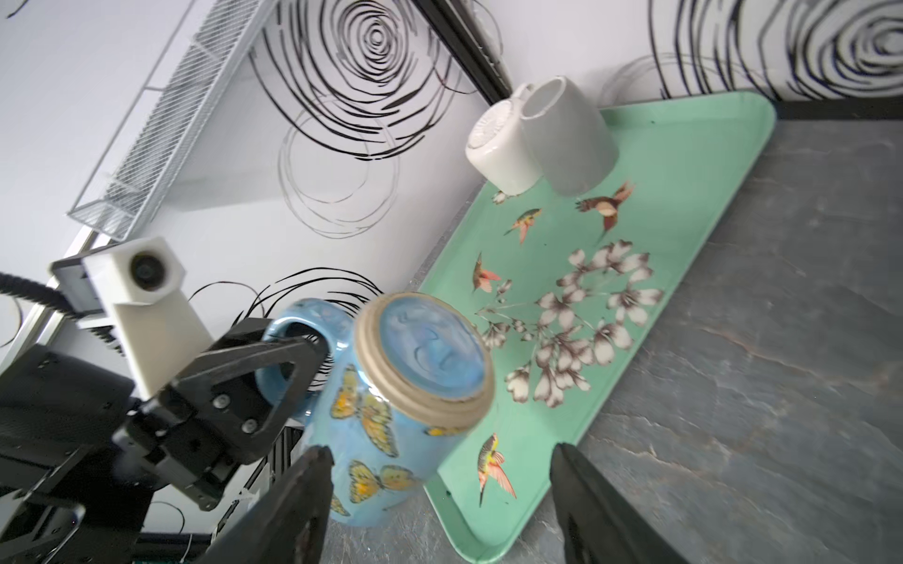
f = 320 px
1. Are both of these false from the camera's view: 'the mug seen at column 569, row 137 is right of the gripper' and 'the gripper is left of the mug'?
no
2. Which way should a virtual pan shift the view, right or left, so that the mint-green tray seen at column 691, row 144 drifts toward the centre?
right
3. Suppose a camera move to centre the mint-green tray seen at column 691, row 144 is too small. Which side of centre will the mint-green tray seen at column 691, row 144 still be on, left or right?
right
